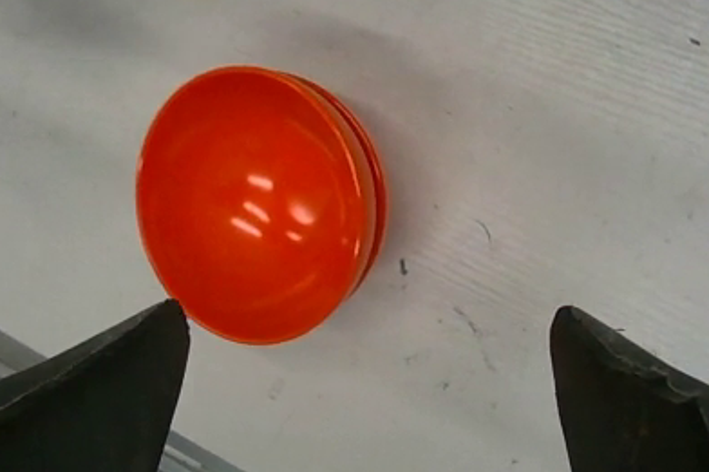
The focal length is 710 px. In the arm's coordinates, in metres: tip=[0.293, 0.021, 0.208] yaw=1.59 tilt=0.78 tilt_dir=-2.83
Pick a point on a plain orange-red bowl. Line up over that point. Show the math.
Plain orange-red bowl: at (261, 192)
Where the gripper would land: (500, 221)
Gap right in the picture ≈ -0.097 m
Gap up in the picture ≈ 0.015 m
Picture right, in the arm's axes = (cos(yaw), sin(yaw)) = (cos(1.59), sin(1.59)) = (-0.019, 1.000)
Picture up, in the arm's axes = (-sin(yaw), cos(yaw)) = (-1.000, -0.019)
Move = gap right × picture right + gap up × picture up = -0.097 × (-0.019, 1.000) + 0.015 × (-1.000, -0.019) = (-0.013, -0.097) m
New position = tip + move = (0.293, 0.021) + (-0.013, -0.097) = (0.280, -0.076) m
Distance to move = √((-0.013)² + (-0.097)²) = 0.098 m
Lined up already (within 0.02 m)? 0.098 ≥ 0.02, so no
